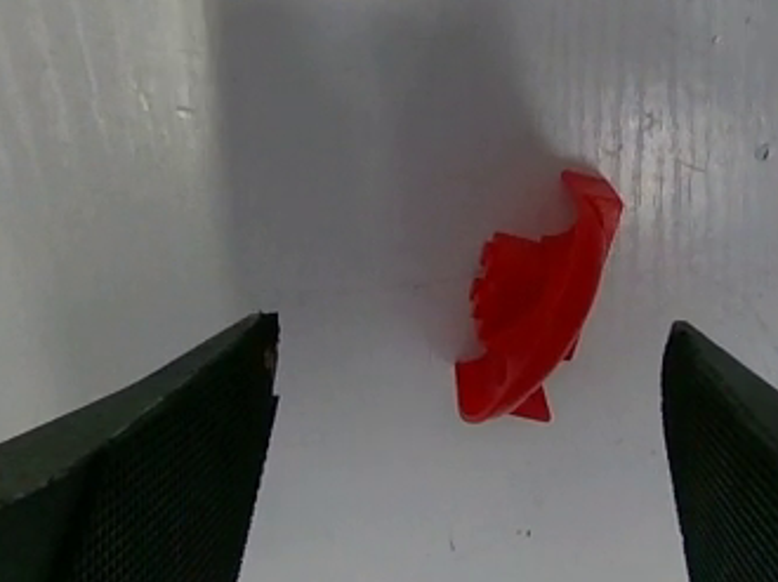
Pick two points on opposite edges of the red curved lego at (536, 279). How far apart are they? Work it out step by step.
Actual size ≈ 5.2 cm
Opposite edges: (491, 419), (573, 168)
Size in the image = √((573 − 491)² + (419 − 168)²) = 264 px
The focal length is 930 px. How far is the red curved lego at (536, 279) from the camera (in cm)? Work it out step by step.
Depth = focal length × actual size ÷ size in the image = 930 × 5.2 ÷ 264 = 18.3 cm
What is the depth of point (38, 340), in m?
0.18
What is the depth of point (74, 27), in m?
0.16
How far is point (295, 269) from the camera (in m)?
0.18
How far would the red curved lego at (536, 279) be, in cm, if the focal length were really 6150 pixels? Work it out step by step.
Depth = focal length × actual size ÷ size in the image = 6150 × 5.2 ÷ 264 = 121.1 cm
